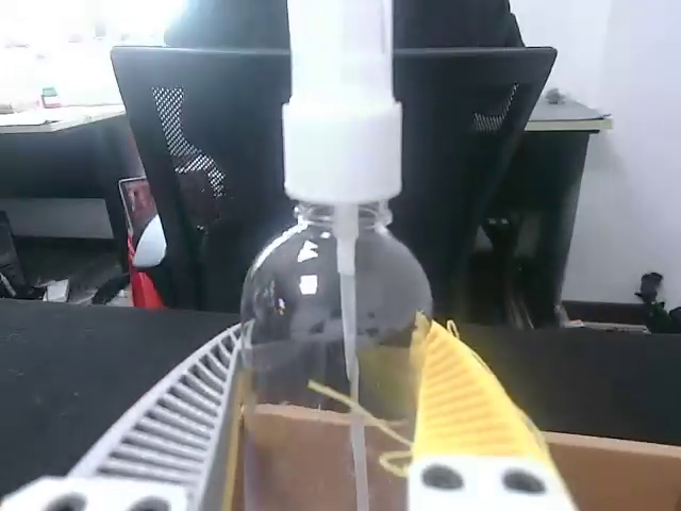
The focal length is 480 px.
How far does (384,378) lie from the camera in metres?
0.10

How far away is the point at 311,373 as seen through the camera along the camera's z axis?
10.3 cm

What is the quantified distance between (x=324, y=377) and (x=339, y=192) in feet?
0.13

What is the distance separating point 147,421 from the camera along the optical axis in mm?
89

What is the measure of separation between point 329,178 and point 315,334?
0.03m

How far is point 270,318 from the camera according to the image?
106 mm

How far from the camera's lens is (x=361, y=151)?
0.10m

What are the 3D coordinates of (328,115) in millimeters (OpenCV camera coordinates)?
(-2, -28, 96)

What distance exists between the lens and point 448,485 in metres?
0.07

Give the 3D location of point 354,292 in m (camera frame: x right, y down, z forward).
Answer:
(0.003, 0.008, 0.101)

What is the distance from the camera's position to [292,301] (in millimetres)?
103

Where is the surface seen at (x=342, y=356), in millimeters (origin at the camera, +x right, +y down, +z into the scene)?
(0, 22, 102)

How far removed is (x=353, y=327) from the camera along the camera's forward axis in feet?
0.33

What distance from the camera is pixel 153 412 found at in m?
0.09
